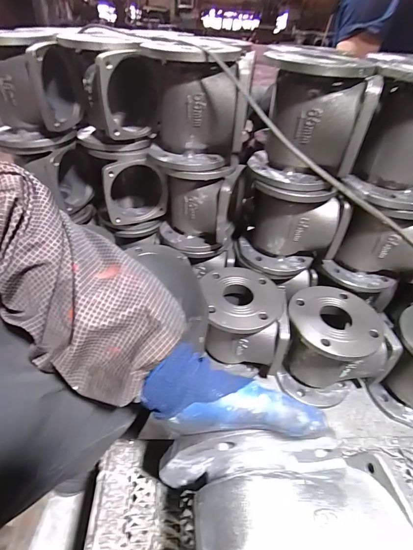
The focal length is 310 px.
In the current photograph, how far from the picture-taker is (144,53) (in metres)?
0.524

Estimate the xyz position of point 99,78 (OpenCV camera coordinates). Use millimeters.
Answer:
(-201, -369, 583)

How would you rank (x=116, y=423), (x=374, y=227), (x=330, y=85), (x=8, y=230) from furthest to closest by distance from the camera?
(x=374, y=227)
(x=330, y=85)
(x=116, y=423)
(x=8, y=230)

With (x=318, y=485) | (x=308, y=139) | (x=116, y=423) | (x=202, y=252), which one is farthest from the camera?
(x=202, y=252)

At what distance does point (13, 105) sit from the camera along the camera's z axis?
0.635 m

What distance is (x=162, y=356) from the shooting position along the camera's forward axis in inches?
9.13

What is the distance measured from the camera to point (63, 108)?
0.698 meters

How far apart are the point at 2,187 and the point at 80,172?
62.9cm

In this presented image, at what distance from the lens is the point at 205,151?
636mm

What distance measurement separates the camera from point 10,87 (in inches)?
23.89

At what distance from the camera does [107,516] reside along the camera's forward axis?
1.164 feet

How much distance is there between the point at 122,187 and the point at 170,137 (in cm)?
26.7

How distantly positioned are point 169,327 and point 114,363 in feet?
0.172

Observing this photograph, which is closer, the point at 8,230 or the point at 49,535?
the point at 8,230

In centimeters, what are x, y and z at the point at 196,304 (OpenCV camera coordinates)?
(-1.0, 3.2, 33.3)

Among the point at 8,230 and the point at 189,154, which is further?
the point at 189,154

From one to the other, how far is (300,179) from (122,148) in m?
0.384

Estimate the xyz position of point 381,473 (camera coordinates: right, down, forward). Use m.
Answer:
(0.155, 0.176, 0.276)

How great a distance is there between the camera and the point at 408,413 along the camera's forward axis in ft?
2.156

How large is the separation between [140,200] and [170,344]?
0.716 m

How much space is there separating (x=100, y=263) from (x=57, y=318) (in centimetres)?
5.6

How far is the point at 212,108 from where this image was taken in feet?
1.827

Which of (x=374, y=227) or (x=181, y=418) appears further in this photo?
(x=374, y=227)
